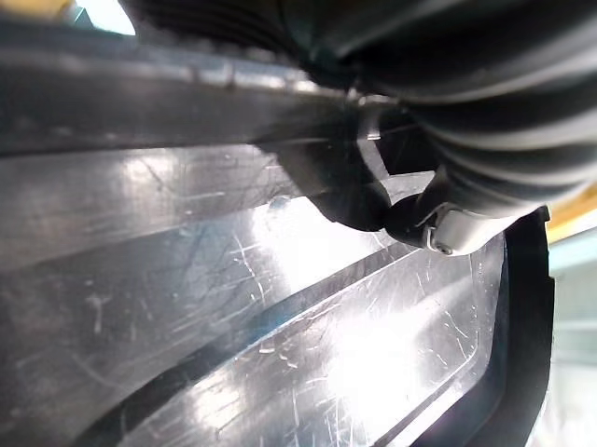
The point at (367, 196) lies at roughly 10.2 cm from the camera.
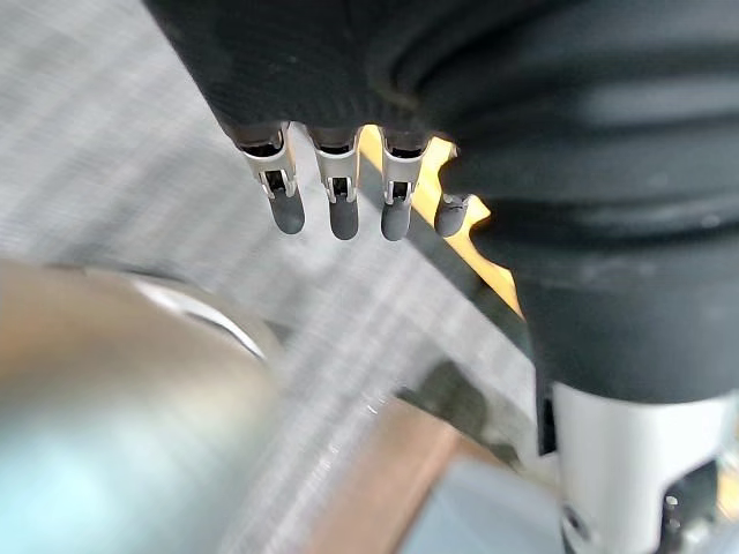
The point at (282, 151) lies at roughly 12.4 cm from the camera.
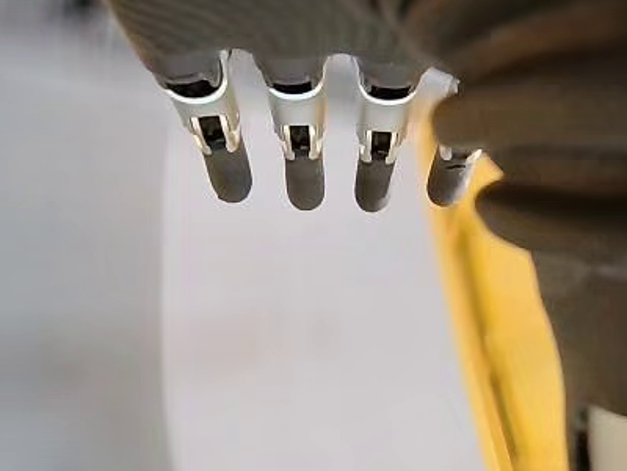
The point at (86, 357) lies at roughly 49.5 cm from the camera.
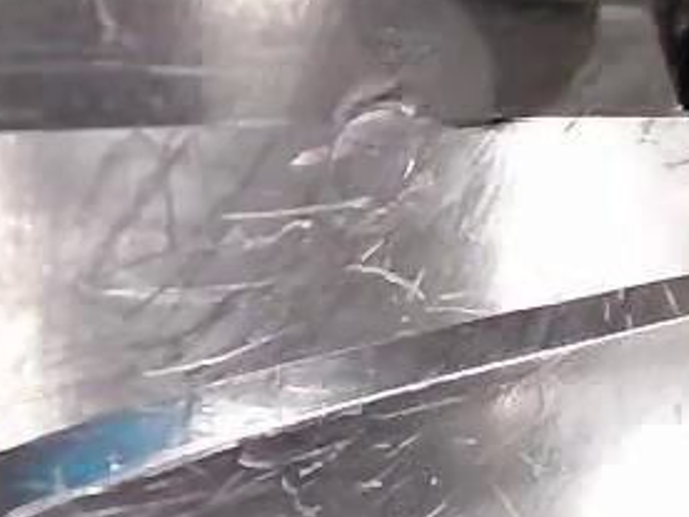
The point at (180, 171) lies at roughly 6.7 cm from the camera.
